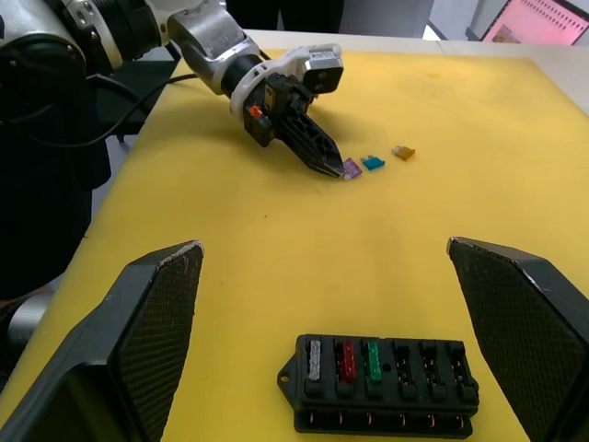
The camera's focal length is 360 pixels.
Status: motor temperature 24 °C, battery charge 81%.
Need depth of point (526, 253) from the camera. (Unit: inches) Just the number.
3.1
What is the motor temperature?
The motor temperature is 24 °C.
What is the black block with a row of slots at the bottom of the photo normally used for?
It holds fuses that protect electrical circuits.
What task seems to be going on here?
A robot arm seems to be picking up small coloured fuses to put them into the fuse box.
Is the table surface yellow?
Yes, it is yellow.
